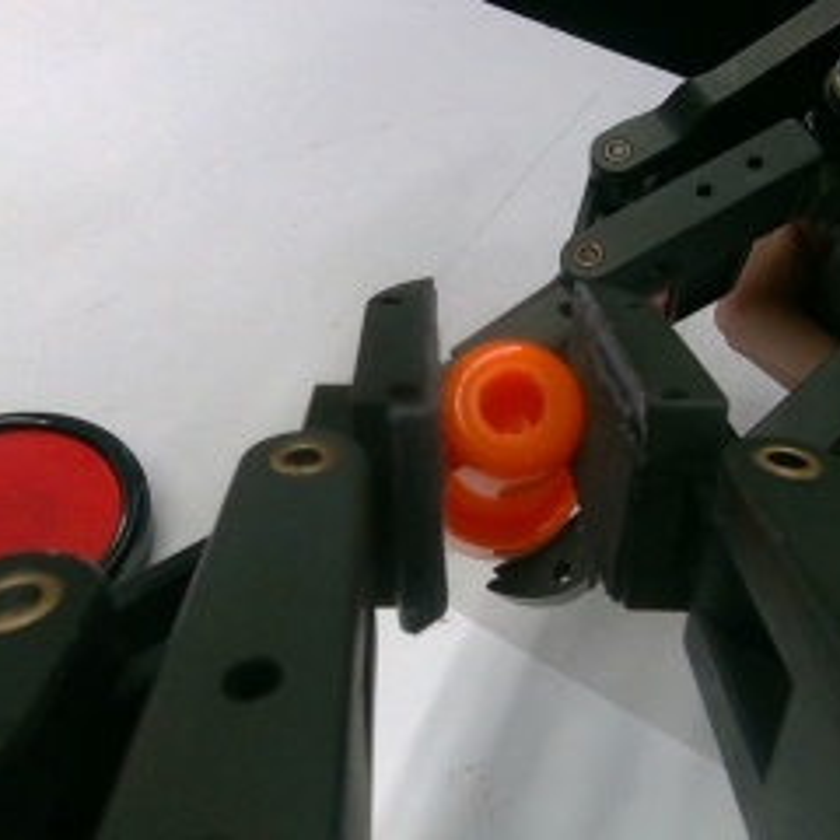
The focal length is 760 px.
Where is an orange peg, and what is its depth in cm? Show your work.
Location: (509, 390)
Edges: (512, 341), (512, 554)
Size in the image = 554 - 341 = 213 px
True size: about 3.1 cm
Distance from the camera = focal length * true size / size in the image = 760 * 3.1 / 213 = 11.1 cm
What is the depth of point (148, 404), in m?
0.231
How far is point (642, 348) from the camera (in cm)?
9.1
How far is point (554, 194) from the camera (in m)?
0.340
